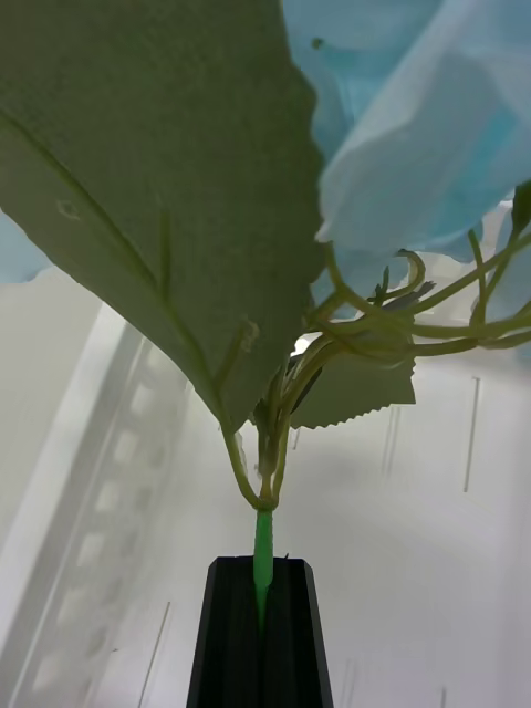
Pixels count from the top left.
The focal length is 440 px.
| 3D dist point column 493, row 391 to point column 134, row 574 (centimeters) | 25.7 |
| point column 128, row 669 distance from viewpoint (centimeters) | 24.7 |
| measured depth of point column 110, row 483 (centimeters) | 23.3 |
